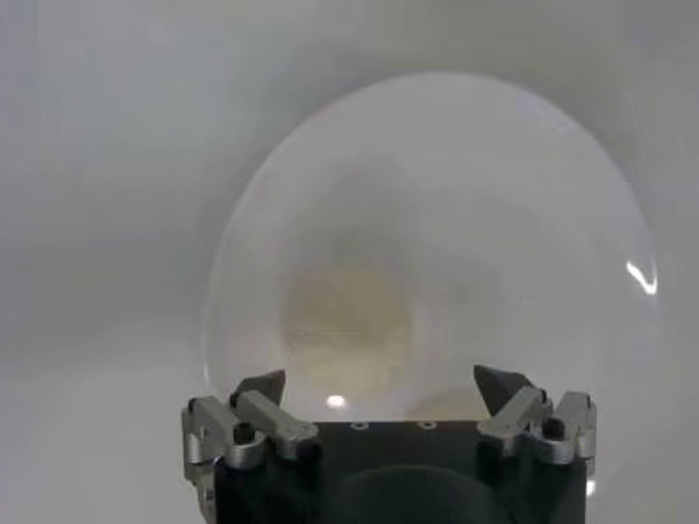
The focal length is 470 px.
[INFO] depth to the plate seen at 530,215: 322 millimetres
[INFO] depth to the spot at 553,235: 326 millimetres
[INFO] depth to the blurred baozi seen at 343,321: 294 millimetres
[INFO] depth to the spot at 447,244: 312 millimetres
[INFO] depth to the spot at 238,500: 131 millimetres
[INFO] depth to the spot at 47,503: 265 millimetres
